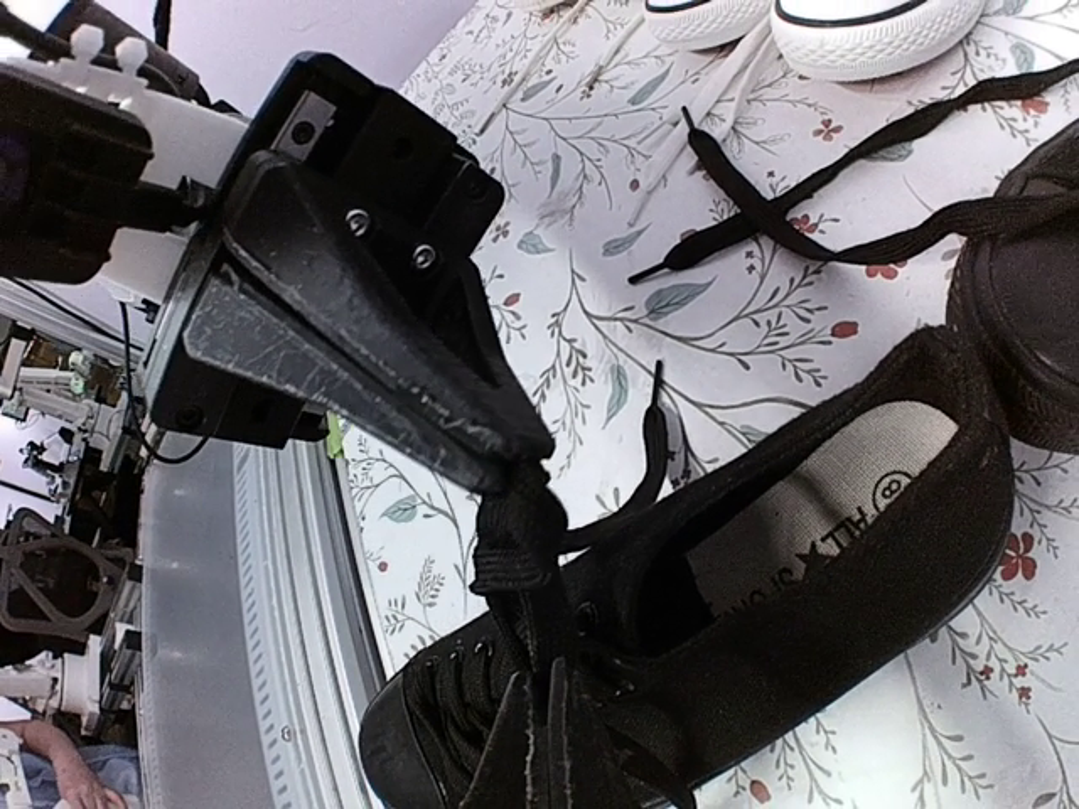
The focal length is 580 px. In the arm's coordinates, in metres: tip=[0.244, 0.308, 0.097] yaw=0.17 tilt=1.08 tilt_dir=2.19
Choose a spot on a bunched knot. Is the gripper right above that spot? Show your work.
Bunched knot: pixel (523, 538)
Going straight down, the gripper lands at: (652, 686)
Offset right in the image ≈ 0.010 m, ignoring height (the point only appears left of the landing spot because of the viewpoint)
Offset up in the image ≈ 0.025 m
Image right, in the arm's axes = (cos(yaw), sin(yaw)) = (cos(0.17), sin(0.17)) = (0.986, 0.169)
Image up, in the arm's axes = (-sin(yaw), cos(yaw)) = (-0.169, 0.986)
Move = offset right × image right + offset up × image up = 0.010 × (0.986, 0.169) + 0.025 × (-0.169, 0.986) = (0.006, 0.026) m
New position = tip + move = (0.244, 0.308) + (0.006, 0.026) = (0.250, 0.334) m
Distance to move = √(0.006² + 0.026²) = 0.027 m
Lined up (within 0.02 m)? 0.027 ≥ 0.02, so no
